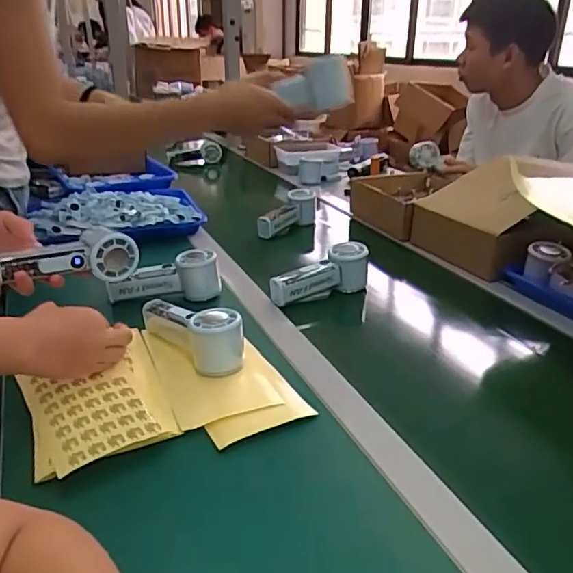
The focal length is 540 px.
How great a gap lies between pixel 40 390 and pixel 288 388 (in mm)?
252

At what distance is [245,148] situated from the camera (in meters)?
1.543

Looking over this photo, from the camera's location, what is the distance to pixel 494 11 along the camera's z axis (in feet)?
3.820

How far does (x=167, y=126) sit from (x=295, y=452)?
477 millimetres

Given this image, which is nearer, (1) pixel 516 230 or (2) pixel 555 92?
(1) pixel 516 230

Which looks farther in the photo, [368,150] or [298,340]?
[368,150]

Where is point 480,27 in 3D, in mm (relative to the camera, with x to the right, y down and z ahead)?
(432, -577, 1212)

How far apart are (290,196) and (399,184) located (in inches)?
9.55

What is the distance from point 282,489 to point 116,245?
1.102 ft

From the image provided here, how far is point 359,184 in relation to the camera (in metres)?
1.087

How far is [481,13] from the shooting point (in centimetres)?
117.0

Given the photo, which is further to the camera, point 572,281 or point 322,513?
point 572,281

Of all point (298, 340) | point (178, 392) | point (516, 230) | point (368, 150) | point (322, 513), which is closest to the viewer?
point (322, 513)

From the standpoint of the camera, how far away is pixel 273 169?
140.6 centimetres

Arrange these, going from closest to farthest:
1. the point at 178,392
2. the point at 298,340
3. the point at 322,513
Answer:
the point at 322,513
the point at 178,392
the point at 298,340

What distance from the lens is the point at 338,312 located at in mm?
819

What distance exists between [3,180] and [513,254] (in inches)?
29.28

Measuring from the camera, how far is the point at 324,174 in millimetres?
1359

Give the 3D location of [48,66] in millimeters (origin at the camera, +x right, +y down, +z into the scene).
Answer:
(-329, -304, 751)

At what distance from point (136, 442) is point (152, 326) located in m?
0.213

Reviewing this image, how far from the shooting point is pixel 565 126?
1226 millimetres

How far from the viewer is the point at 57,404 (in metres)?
0.524

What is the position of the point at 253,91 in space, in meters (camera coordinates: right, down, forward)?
(-0.041, -0.241, 0.670)
